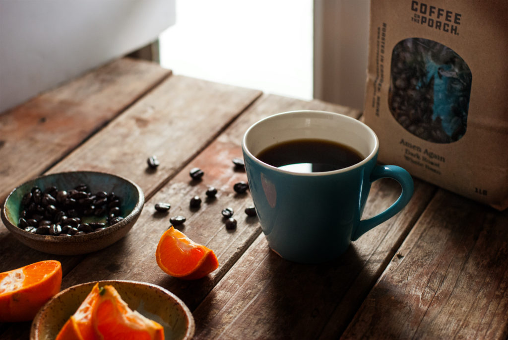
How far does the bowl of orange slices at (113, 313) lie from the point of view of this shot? About 50.5cm.
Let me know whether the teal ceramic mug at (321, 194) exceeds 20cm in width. No.
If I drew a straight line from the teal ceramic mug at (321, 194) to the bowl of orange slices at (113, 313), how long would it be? approx 15.8cm
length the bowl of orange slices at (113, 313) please Roughly 10.0cm at its longest.
